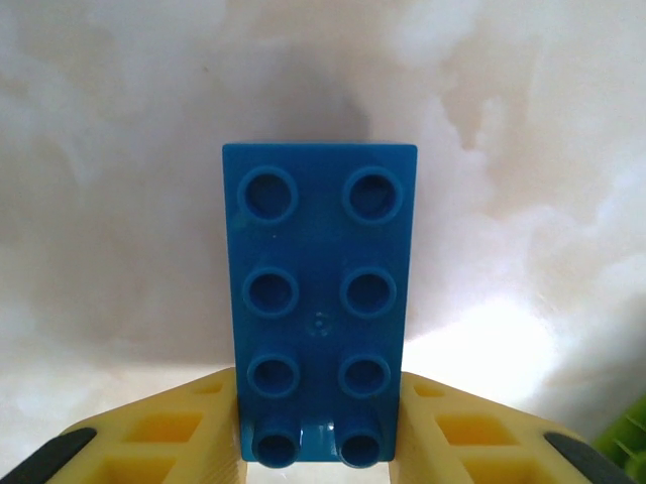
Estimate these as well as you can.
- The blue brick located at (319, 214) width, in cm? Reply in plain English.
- Edge to edge, the blue brick located at (319, 214) spans 3.1 centimeters.
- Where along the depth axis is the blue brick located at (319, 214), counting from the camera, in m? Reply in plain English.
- The camera sees the blue brick located at (319, 214) at a depth of 0.068 meters.
